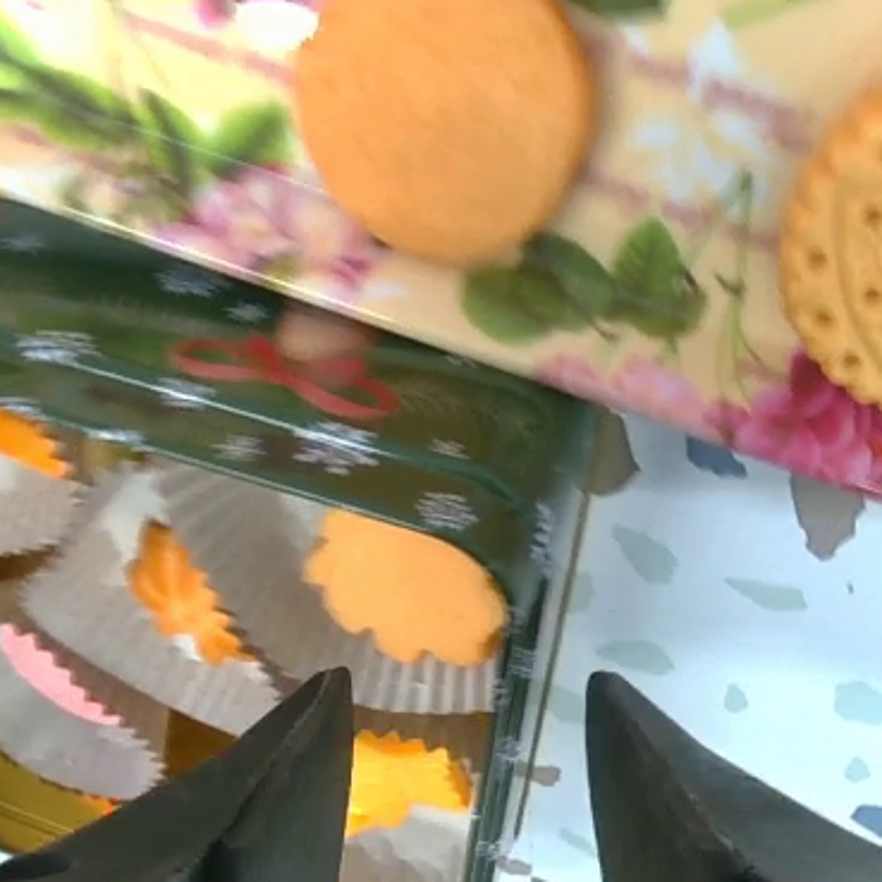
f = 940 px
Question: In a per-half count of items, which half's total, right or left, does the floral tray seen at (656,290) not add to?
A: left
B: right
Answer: A

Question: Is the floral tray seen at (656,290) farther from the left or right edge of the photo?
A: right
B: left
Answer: B

